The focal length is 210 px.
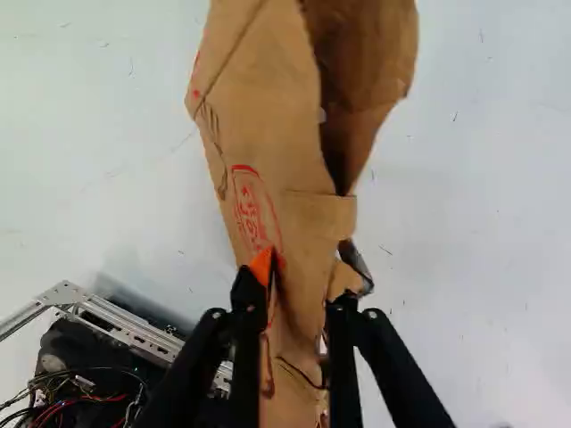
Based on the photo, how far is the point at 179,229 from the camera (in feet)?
1.400

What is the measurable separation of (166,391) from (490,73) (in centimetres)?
53.4

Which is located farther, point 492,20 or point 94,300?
point 94,300

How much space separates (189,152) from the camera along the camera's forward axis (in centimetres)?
37.6

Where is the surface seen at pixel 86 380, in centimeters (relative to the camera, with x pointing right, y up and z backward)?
(-38.1, -28.6, -37.0)

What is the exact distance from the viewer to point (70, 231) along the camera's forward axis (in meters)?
0.433

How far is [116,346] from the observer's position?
15.92 inches

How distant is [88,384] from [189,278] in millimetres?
245

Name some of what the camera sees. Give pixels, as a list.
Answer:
- brown paper bag [268,125]

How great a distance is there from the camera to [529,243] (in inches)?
16.53

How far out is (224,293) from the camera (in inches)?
18.72

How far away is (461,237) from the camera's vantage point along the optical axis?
16.51 inches

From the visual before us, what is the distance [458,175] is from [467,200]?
0.179ft

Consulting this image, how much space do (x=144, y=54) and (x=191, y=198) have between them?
0.779ft

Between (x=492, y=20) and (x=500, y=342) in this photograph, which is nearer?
(x=492, y=20)

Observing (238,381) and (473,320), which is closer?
(238,381)

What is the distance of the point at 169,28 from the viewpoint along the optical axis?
0.315m

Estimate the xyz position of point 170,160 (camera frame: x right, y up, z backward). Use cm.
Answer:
(-22.4, 11.4, -38.1)
